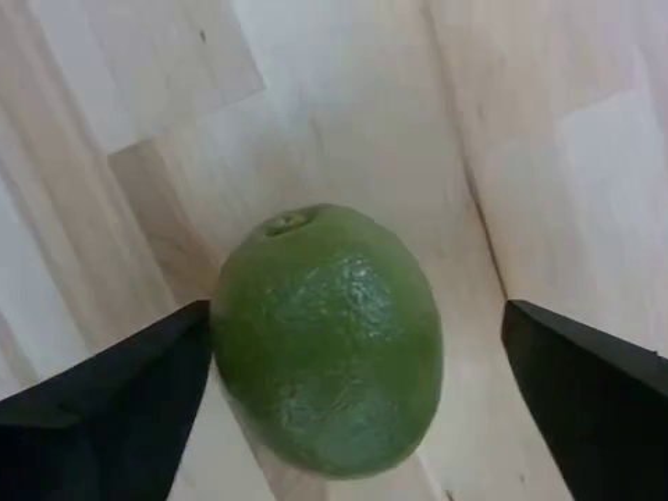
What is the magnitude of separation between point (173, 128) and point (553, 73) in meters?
0.095

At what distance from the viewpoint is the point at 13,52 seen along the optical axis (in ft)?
0.354

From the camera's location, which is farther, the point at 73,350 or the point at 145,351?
the point at 73,350

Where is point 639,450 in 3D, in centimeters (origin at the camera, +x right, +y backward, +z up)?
(4.6, -6.9, -3.0)

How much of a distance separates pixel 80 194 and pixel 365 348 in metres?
0.085

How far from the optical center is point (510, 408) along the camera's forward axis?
0.130 metres

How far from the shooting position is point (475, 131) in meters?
0.114

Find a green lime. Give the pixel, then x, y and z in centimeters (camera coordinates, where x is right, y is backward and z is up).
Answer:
(327, 341), at (-0.1, -8.1, -1.6)

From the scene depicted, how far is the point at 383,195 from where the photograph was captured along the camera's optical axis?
11.7 cm

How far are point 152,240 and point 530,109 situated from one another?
102mm

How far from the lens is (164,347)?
0.261 feet

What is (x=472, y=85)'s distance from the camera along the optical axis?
0.366 ft

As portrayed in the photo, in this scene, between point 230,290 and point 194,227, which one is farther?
point 194,227

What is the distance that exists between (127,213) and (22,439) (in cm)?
7.8

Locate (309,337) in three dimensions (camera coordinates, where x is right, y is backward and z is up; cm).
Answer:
(-0.4, -8.2, -1.6)

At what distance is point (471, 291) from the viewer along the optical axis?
0.123m

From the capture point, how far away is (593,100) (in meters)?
0.113
